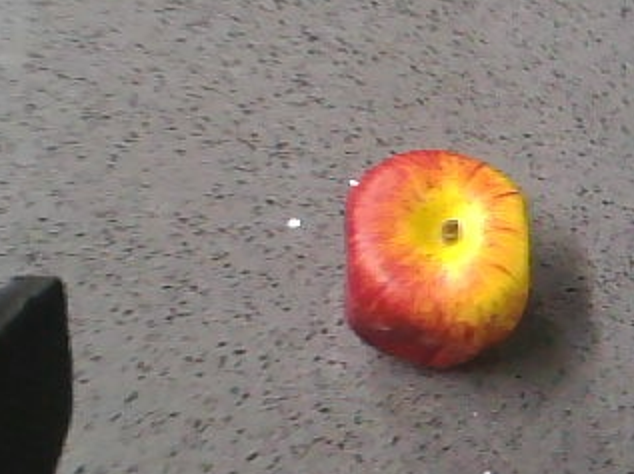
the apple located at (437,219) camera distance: 32 cm
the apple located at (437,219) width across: 6 cm
